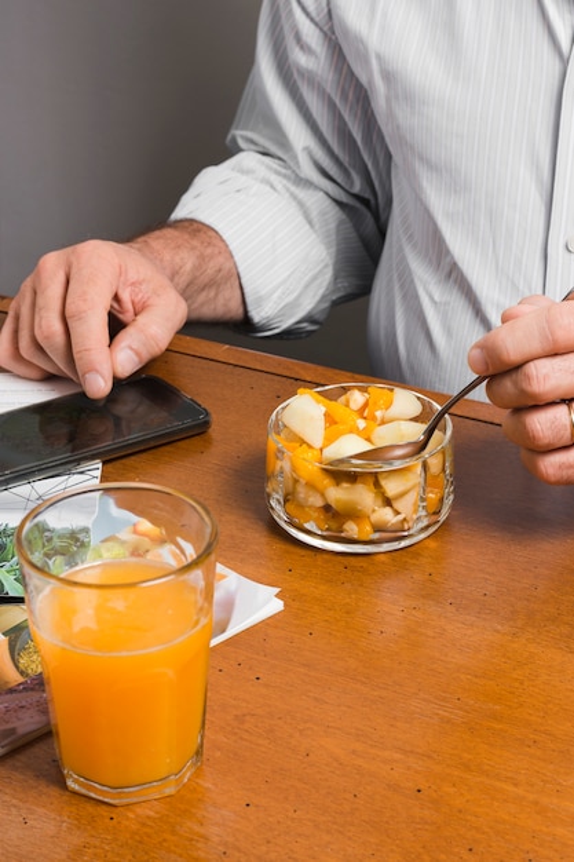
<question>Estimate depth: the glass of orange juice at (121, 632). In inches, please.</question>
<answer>26.5 inches.</answer>
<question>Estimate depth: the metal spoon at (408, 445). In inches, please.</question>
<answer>33.8 inches.</answer>
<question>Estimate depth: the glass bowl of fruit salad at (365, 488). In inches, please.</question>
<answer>32.8 inches.</answer>
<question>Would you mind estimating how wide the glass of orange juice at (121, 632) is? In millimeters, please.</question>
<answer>72 millimeters.</answer>
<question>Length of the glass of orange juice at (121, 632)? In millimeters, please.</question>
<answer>131 millimeters.</answer>
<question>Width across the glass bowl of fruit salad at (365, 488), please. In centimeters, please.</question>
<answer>9.7 centimeters.</answer>
